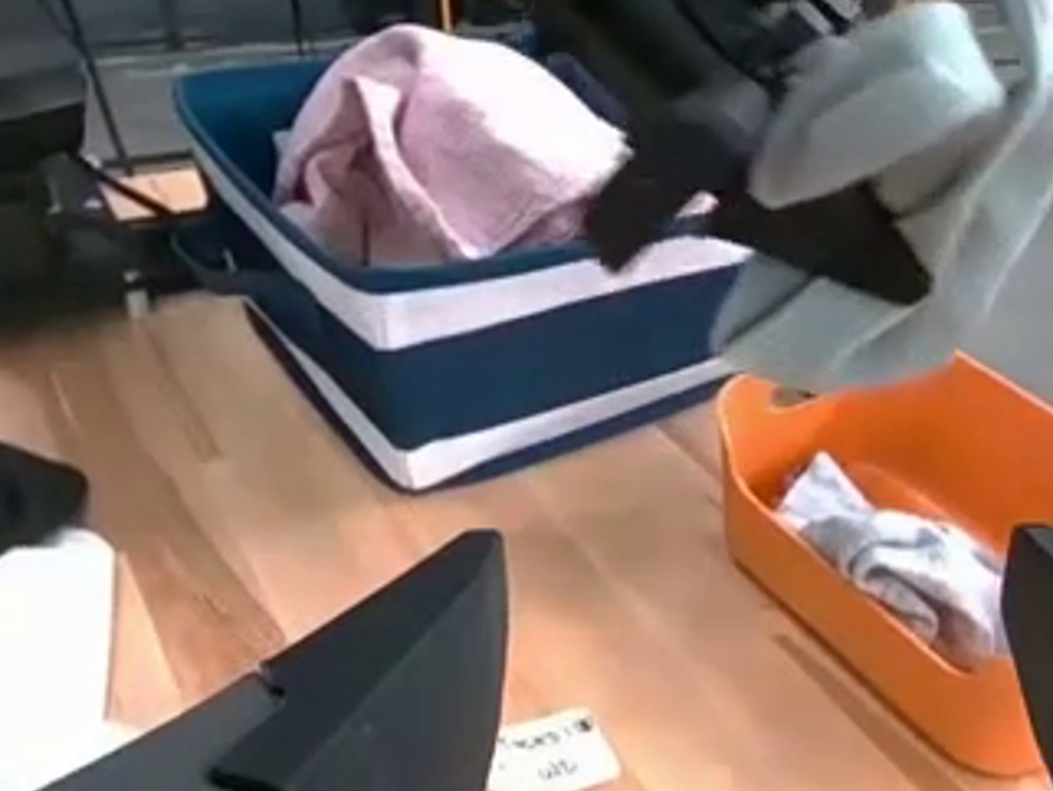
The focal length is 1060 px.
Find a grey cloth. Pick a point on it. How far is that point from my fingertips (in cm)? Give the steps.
Where the fingertips would meet: at (777, 570), depth ~ 10.9 cm
Grey cloth: at (900, 566), depth ~ 41.7 cm
Forward = object depth - fingertip depth = 41.7 - 10.9 = 30.8 cm
Right of the fingertips ~ 7.8 cm
Down from the fingertips ~ 5.1 cm
Distance = sqrt(forward**2 + right**2 + down**2) = sqrt(30.8**2 + 7.8**2 + 5.1**2) = 32.2 cm
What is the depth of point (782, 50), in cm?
31.2
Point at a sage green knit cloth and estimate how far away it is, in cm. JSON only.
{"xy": [916, 123], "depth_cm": 27.1}
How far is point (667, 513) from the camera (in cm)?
53.3
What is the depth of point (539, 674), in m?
0.436
